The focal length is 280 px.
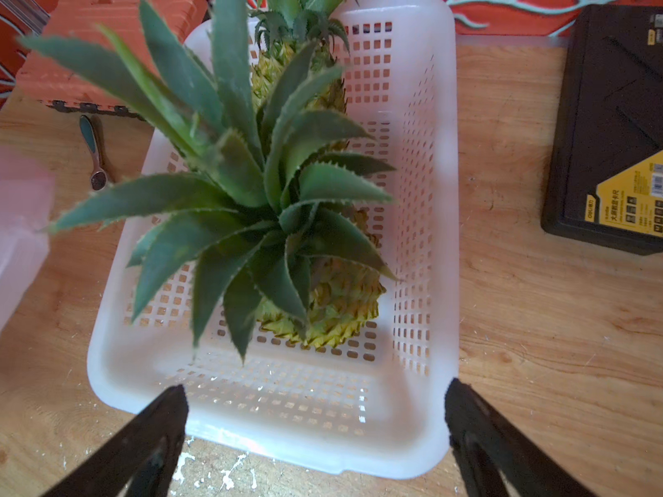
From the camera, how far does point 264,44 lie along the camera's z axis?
10.04 inches

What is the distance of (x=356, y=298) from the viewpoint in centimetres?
17.9

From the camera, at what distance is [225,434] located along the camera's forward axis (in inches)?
7.01

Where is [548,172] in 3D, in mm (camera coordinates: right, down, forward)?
(223, -74, 298)

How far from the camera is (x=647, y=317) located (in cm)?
25.3

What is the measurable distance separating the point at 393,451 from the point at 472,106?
0.337m

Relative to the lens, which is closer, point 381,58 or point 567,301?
point 567,301

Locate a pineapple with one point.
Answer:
(329,310)

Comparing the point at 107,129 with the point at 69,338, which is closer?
the point at 69,338

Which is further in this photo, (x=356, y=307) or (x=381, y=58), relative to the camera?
(x=381, y=58)

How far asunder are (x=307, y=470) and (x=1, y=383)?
0.400m

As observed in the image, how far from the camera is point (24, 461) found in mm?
302

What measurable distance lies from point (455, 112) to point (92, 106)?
49.2 centimetres

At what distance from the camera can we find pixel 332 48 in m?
0.259

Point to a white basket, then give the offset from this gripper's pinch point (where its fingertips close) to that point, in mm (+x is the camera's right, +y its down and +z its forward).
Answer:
[295, 434], offset (-19, 58, 77)

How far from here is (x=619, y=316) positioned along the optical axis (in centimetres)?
25.6

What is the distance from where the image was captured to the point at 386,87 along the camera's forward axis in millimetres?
317

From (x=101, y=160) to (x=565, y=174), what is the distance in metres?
0.579

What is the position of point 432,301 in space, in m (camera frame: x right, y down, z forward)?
(0.065, 0.032, 0.186)
